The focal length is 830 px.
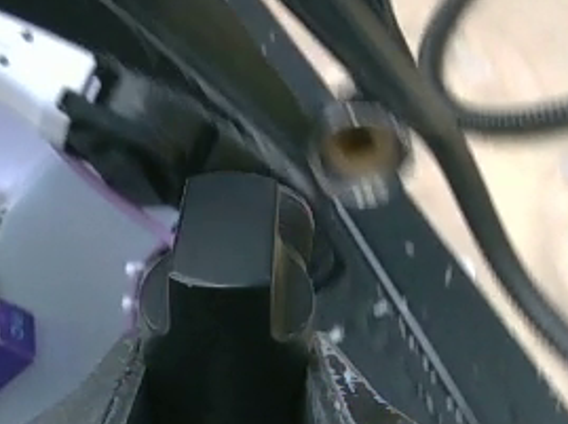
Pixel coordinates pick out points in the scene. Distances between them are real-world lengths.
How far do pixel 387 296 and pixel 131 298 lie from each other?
211mm

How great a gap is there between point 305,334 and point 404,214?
0.352 metres

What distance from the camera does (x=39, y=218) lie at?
733 millimetres

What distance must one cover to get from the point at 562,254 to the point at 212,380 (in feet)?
0.999

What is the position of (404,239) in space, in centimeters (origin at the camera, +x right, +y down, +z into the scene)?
(6.4, 1.5, 45.5)

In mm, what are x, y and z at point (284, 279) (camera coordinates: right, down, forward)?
(0, 9, 113)

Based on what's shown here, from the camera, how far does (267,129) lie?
189mm

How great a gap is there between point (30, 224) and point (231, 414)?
0.659 m

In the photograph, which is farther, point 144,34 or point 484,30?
point 484,30

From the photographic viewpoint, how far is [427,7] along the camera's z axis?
21.01 inches

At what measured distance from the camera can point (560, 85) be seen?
433mm

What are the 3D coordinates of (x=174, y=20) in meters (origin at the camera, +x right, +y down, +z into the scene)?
(-0.025, -0.043, 0.186)

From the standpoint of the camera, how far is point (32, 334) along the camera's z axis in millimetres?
636

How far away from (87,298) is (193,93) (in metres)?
0.461

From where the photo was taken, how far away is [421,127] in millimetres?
187

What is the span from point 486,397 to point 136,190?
0.215m

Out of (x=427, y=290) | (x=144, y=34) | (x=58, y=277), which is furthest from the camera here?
(x=58, y=277)

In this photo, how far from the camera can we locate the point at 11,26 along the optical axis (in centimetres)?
43.3

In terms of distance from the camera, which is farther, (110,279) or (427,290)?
(110,279)

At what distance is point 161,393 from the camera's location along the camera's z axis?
0.119 m

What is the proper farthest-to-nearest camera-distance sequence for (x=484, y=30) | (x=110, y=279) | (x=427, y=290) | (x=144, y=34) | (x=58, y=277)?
(x=58, y=277)
(x=110, y=279)
(x=484, y=30)
(x=427, y=290)
(x=144, y=34)

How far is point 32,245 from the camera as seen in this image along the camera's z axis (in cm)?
71.7
